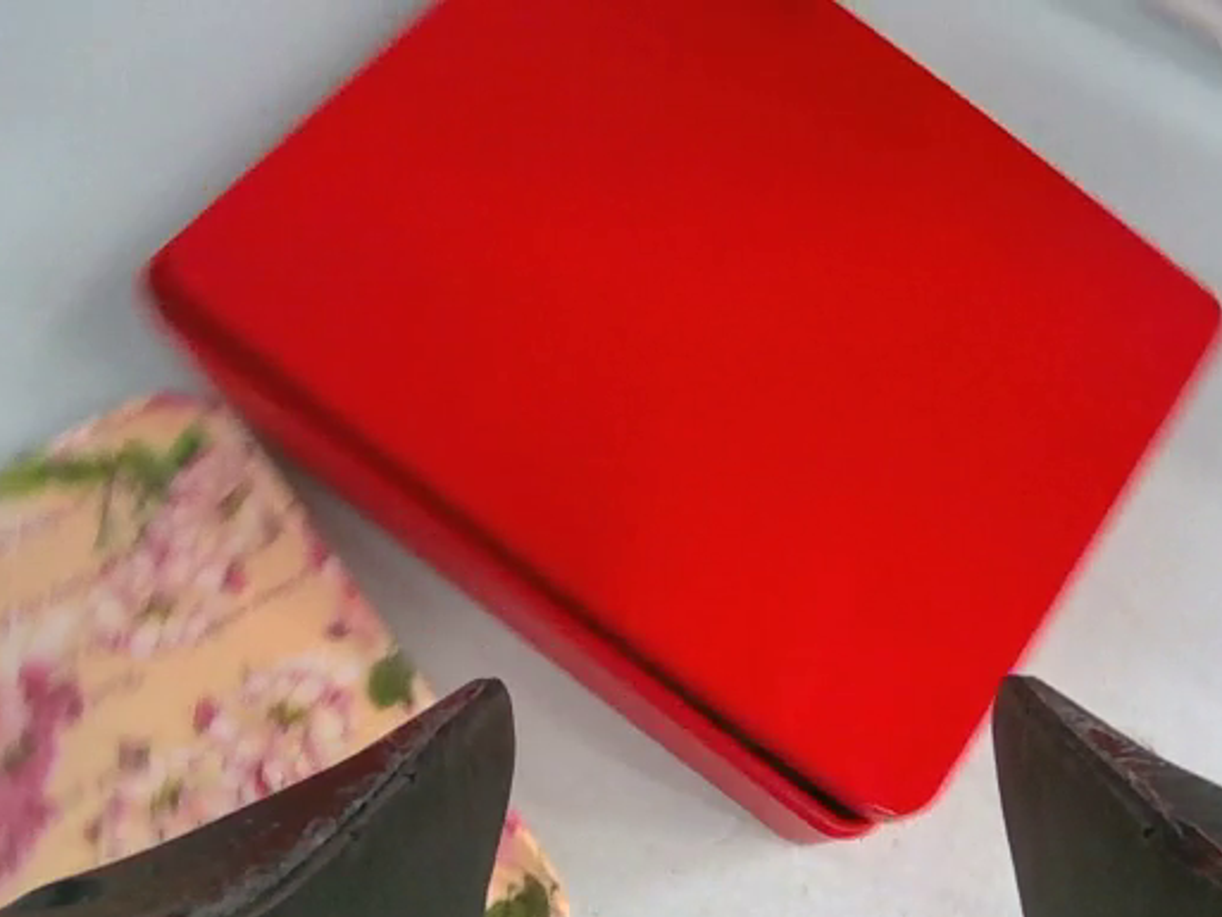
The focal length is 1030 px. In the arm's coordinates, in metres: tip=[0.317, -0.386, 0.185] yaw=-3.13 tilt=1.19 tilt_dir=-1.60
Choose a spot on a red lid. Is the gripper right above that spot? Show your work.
Red lid: at (665, 272)
Where the gripper would land: (699, 802)
Gap right in the image ≈ -0.014 m
Gap up in the image ≈ 0.139 m
Image right, in the arm's axes = (cos(yaw), sin(yaw)) = (cos(-3.13), sin(-3.13)) = (-1.000, -0.012)
Image up, in the arm's axes = (-sin(yaw), cos(yaw)) = (0.012, -1.000)
Move = gap right · image right + gap up · image up = -0.014 · (-1.000, -0.012) + 0.139 · (0.012, -1.000) = (0.016, -0.139) m
New position = tip + move = (0.317, -0.386) + (0.016, -0.139) = (0.333, -0.525) m
Distance to move = √(0.016² + (-0.139)²) = 0.140 m
Lined up (within 0.02 m)? 0.140 ≥ 0.02, so no
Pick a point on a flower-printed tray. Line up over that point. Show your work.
Flower-printed tray: at (89, 656)
Where the gripper would land: (699, 802)
Gap right in the image ≈ -0.181 m
Gap up in the image ≈ 0.040 m
Image right, in the arm's axes = (cos(yaw), sin(yaw)) = (cos(-3.13), sin(-3.13)) = (-1.000, -0.012)
Image up, in the arm's axes = (-sin(yaw), cos(yaw)) = (0.012, -1.000)
Move = gap right · image right + gap up · image up = -0.181 · (-1.000, -0.012) + 0.040 · (0.012, -1.000) = (0.181, -0.038) m
New position = tip + move = (0.317, -0.386) + (0.181, -0.038) = (0.498, -0.424) m
Distance to move = √(0.181² + (-0.038)²) = 0.185 m
Lined up before the move (within 0.02 m)? 0.185 ≥ 0.02, so no
